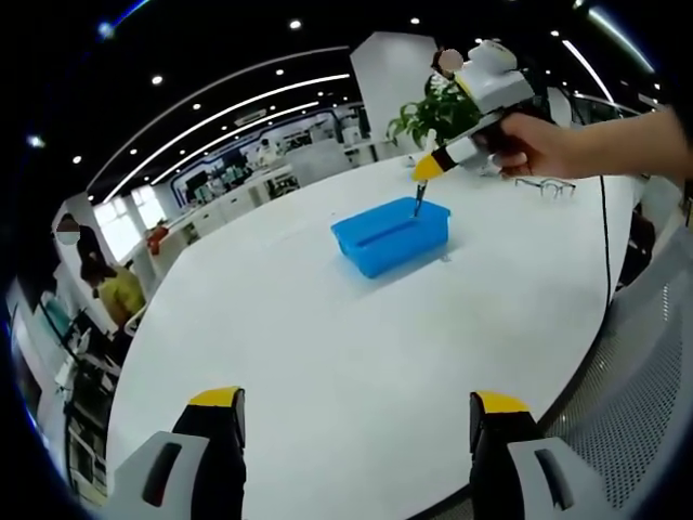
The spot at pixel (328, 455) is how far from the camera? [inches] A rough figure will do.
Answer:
About 6 inches.
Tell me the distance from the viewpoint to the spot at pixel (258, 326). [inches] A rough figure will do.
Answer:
About 12 inches.
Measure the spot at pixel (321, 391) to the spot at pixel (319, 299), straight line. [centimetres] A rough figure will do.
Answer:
About 14 centimetres.
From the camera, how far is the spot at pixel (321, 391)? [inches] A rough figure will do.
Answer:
About 8 inches.
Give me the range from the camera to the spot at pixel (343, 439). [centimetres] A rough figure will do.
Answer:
About 16 centimetres.
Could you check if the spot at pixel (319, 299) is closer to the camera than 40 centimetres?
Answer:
Yes.
